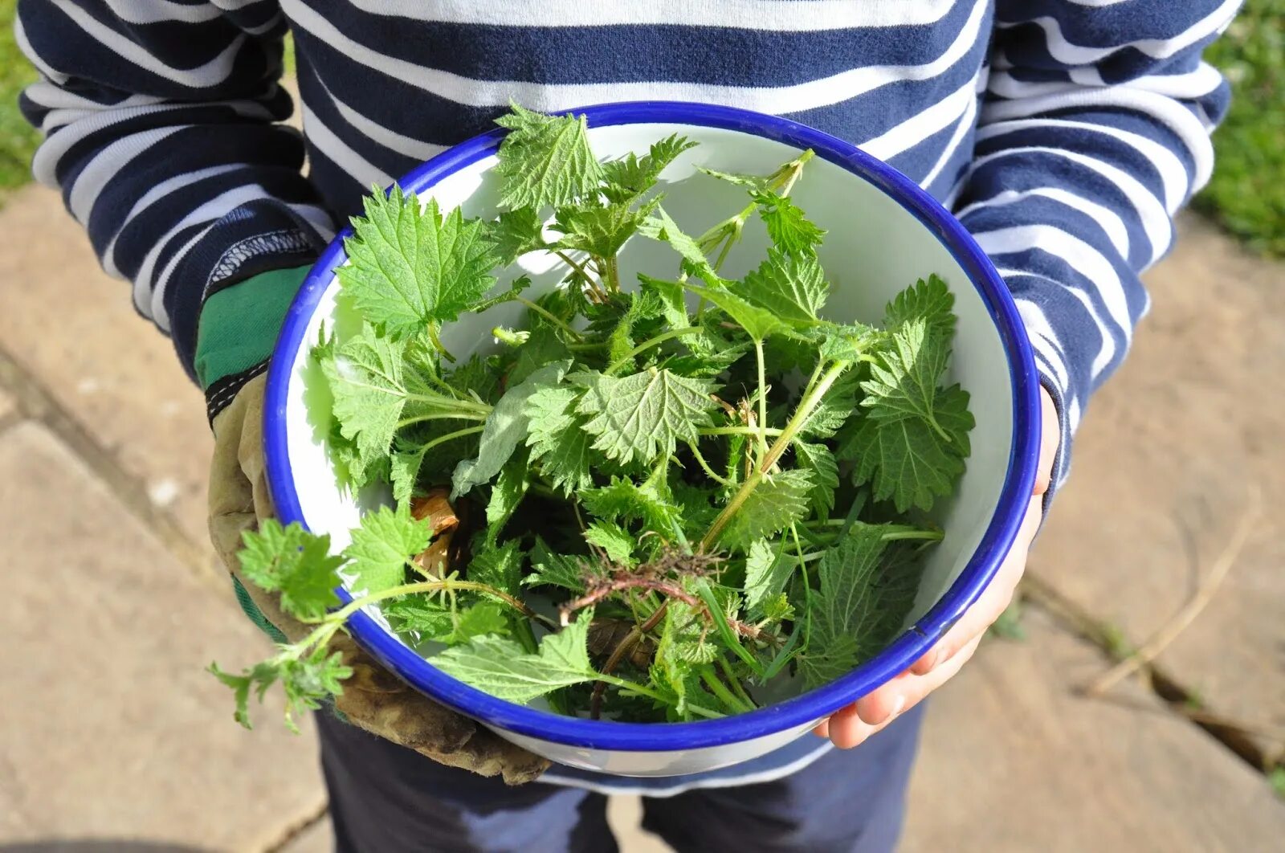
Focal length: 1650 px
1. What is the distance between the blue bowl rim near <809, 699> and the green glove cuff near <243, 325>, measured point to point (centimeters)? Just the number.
23.0
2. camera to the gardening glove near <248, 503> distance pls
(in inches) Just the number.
20.0
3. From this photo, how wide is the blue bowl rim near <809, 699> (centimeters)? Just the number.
20.3
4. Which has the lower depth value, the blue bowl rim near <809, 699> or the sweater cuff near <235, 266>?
blue bowl rim
